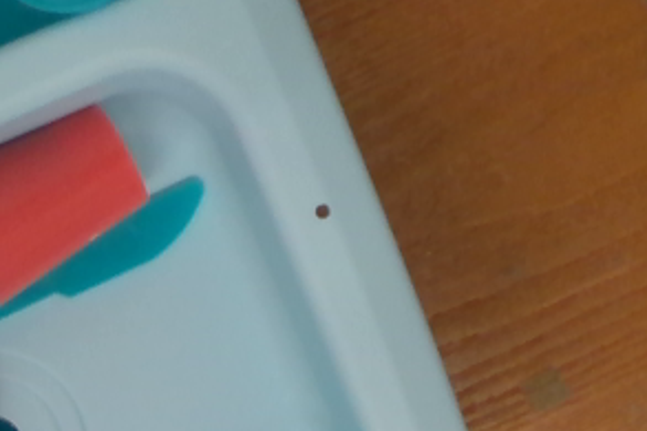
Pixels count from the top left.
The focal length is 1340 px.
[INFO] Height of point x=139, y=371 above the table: 32mm
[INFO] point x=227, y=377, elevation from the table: 33mm
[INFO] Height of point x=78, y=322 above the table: 31mm
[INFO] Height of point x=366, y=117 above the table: 0mm
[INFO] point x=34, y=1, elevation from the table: 96mm
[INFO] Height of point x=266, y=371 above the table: 34mm
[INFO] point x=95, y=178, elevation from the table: 61mm
